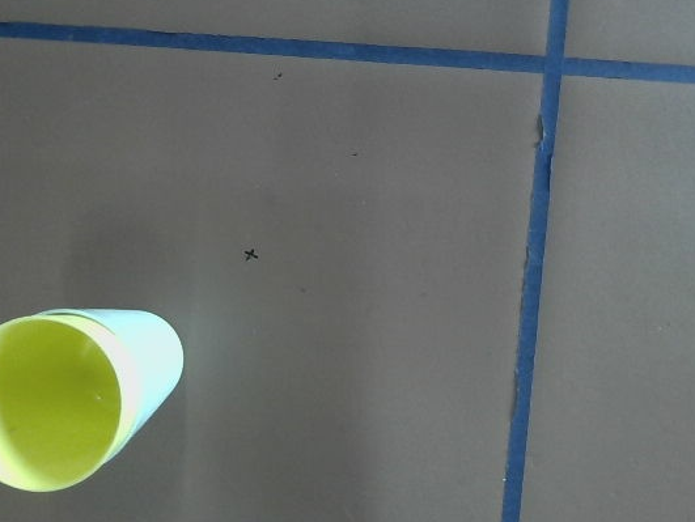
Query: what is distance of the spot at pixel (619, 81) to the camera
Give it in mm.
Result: 335 mm.
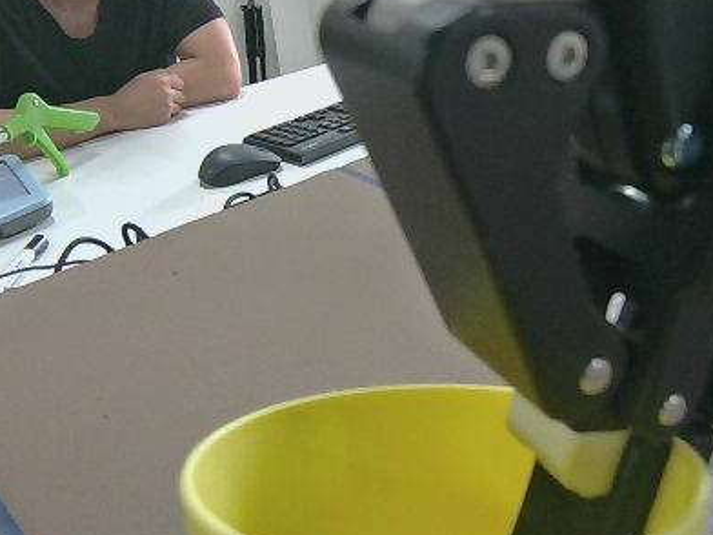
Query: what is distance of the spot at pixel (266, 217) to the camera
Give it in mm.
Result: 763 mm.
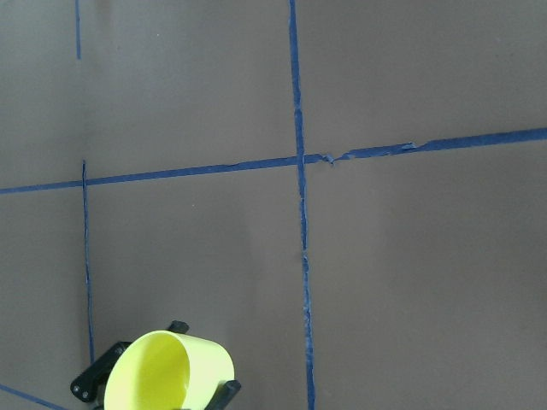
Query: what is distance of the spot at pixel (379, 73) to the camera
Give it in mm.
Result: 408 mm.
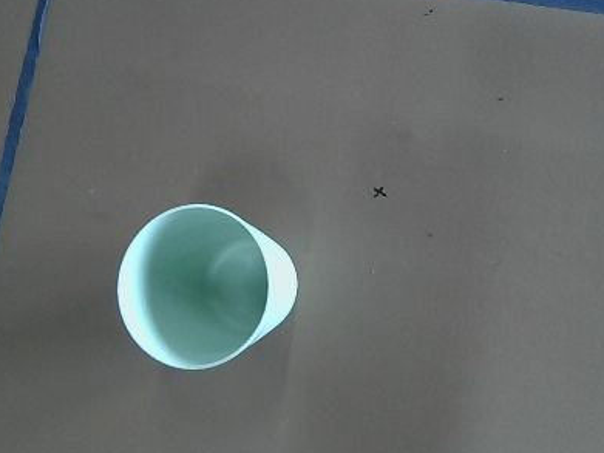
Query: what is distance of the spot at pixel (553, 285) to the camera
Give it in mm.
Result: 373 mm.
